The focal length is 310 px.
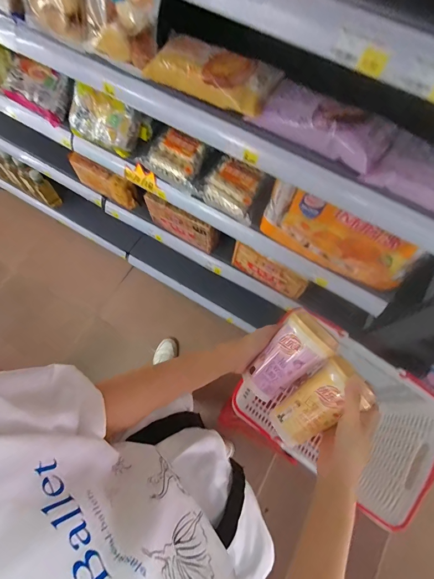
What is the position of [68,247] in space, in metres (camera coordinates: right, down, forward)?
(-0.736, -0.208, 1.548)

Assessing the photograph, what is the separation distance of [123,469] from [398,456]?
688mm

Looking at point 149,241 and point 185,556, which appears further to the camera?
point 149,241

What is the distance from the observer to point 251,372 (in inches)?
18.53

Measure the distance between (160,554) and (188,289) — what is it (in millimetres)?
1225

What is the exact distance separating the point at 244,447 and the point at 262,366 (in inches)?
37.56

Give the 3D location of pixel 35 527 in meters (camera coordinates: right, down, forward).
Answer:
(-0.123, 0.161, 0.211)

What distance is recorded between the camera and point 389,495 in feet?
2.284

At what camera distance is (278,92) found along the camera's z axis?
1.561ft

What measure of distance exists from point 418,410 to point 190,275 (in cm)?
97.7

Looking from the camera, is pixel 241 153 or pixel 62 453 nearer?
pixel 62 453

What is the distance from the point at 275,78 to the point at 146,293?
46.60 inches

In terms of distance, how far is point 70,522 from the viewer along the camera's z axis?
233 mm

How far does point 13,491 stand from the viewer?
0.214 meters

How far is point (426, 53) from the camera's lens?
0.974 feet

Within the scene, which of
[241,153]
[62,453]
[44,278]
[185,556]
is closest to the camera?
[62,453]

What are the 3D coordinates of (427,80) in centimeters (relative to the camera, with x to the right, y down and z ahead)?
(20.8, -20.7, 30.9)

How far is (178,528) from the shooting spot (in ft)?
1.050

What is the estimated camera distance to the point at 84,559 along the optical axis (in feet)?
0.732

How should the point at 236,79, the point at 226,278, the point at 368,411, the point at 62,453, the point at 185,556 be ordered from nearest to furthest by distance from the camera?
the point at 62,453, the point at 185,556, the point at 368,411, the point at 236,79, the point at 226,278

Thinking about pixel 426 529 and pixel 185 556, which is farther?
pixel 426 529

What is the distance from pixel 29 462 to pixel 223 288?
121.2 cm

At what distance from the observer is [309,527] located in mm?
365
